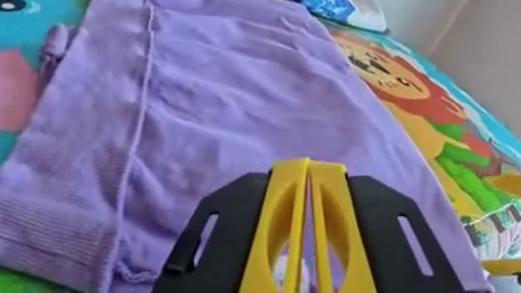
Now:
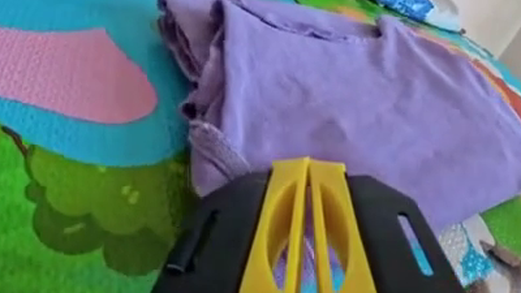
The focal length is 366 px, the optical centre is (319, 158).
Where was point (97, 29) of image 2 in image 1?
[10, 47]
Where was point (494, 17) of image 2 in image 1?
[418, 16]
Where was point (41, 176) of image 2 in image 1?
out of view
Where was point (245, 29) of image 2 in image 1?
moved
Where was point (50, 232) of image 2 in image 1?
out of view
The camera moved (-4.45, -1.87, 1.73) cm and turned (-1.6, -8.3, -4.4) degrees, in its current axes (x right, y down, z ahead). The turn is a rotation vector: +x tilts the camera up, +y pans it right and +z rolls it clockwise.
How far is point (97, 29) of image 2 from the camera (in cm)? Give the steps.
Same point in image 1: (10, 47)
Lens distortion: too large to triangulate
Depth by eye ≈ 29.7 cm
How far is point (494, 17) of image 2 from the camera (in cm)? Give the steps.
Same point in image 1: (418, 16)
Lens distortion: too large to triangulate
Depth by eye ≈ 175.9 cm
